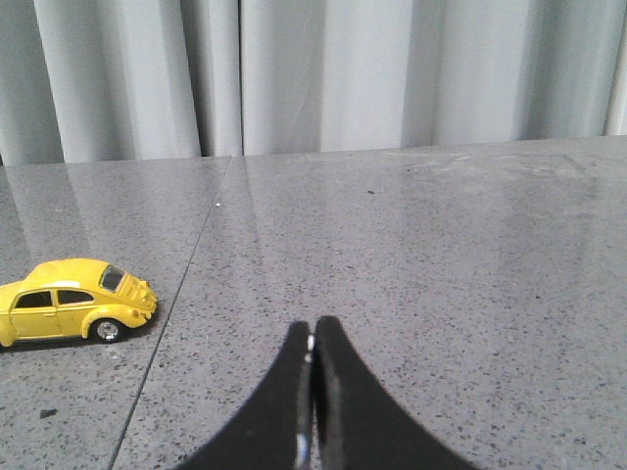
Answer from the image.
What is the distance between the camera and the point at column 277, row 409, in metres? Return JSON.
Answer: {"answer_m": 0.076}
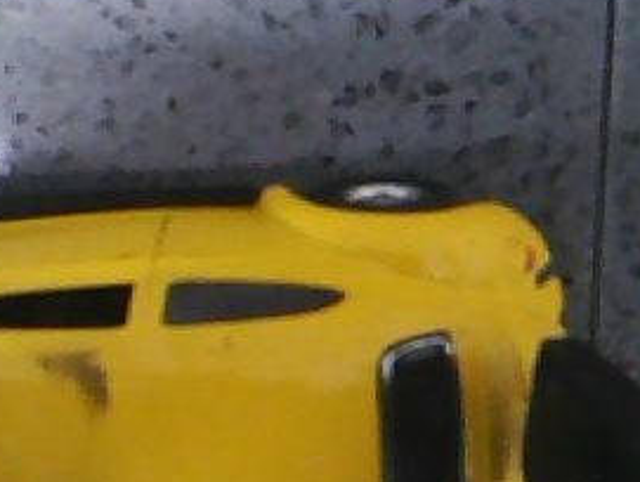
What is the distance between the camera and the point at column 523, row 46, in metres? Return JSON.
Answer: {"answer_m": 0.145}
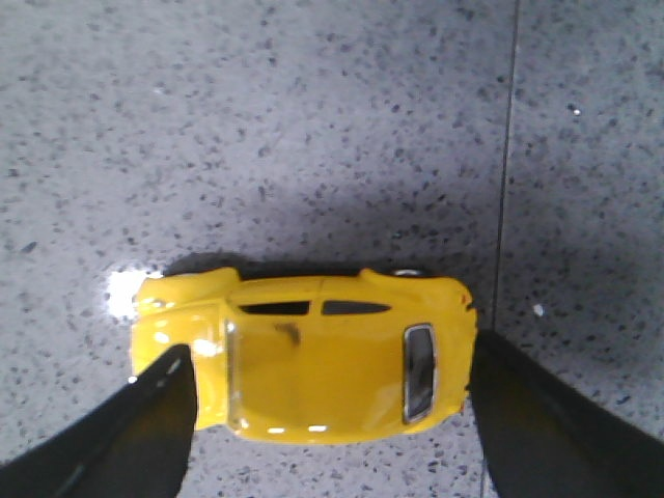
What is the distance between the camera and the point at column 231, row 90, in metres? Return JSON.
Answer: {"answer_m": 0.163}
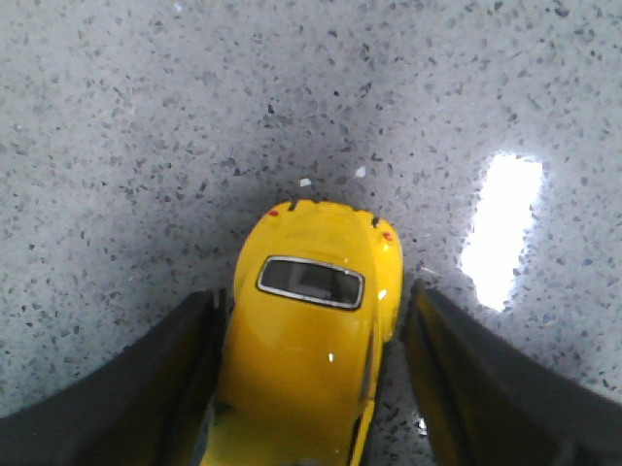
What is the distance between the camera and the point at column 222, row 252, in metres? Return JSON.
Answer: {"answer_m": 0.154}
